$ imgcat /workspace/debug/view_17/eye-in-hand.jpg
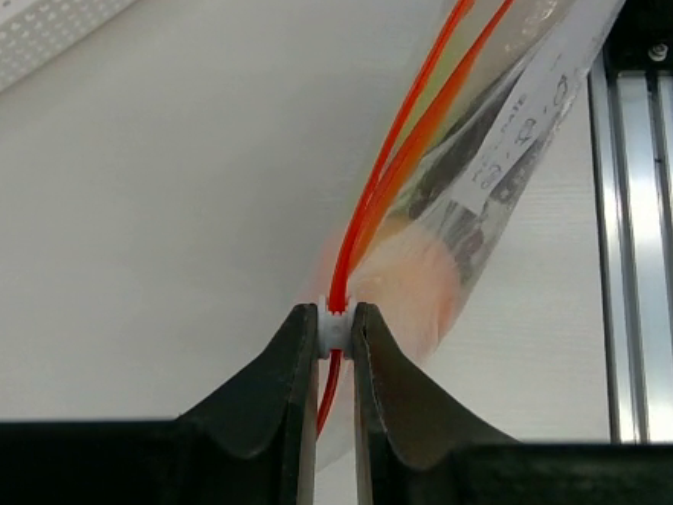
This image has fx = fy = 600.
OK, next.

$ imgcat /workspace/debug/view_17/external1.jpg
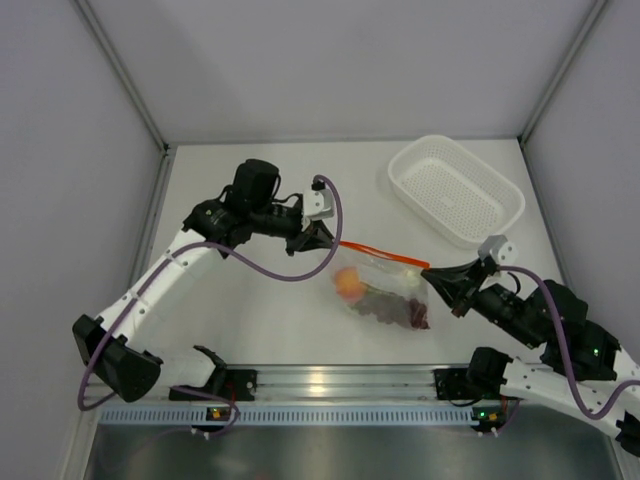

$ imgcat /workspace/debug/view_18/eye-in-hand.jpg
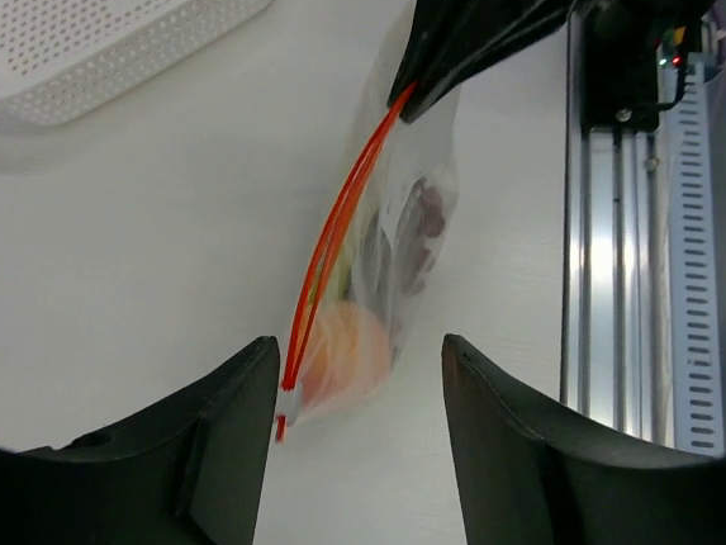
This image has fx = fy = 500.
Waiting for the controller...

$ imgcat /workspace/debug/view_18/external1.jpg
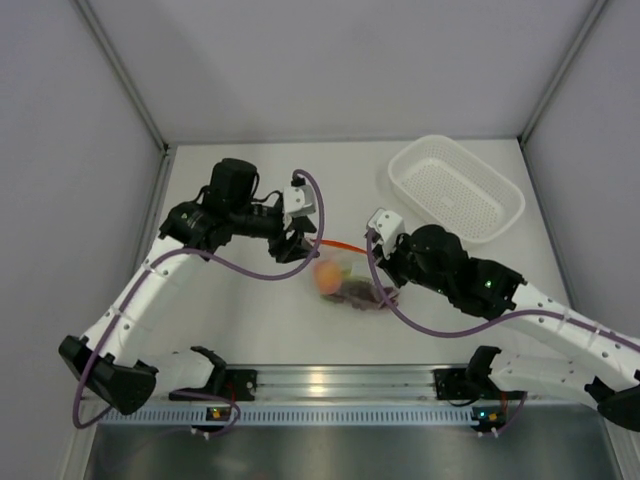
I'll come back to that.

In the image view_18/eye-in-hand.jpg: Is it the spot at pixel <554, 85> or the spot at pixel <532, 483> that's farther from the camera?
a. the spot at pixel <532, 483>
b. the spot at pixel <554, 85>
b.
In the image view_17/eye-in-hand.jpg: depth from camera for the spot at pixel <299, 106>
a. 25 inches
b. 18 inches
b.
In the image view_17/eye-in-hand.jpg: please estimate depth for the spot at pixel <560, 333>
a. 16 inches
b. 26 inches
a.
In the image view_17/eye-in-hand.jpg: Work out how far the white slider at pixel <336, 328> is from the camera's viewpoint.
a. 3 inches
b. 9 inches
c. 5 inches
c.
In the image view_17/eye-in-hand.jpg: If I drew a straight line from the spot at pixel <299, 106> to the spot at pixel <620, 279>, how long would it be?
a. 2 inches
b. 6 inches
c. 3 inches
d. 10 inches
d.
